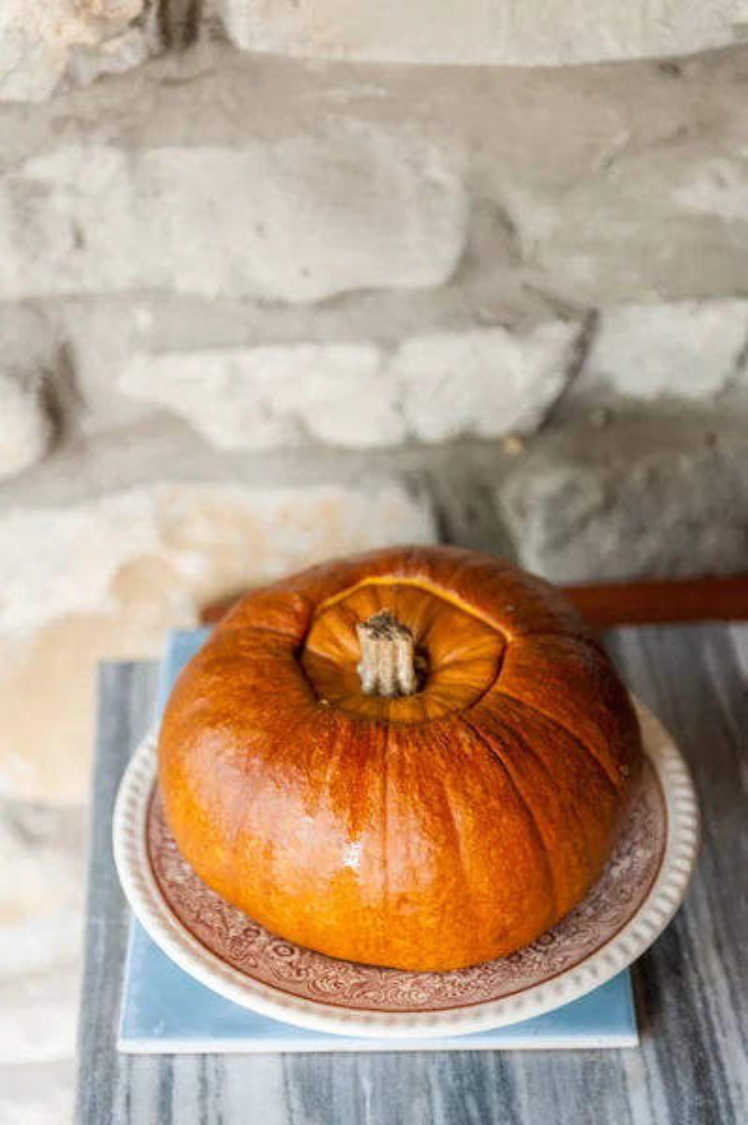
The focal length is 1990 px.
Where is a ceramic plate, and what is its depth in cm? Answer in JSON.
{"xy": [396, 990], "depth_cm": 91.7}
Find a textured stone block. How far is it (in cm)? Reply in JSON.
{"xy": [360, 389], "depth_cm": 115.5}
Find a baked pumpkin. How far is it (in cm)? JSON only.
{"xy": [400, 758], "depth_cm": 89.4}
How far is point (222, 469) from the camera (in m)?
1.188
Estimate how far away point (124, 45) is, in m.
1.009
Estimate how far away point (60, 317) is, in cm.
111.3
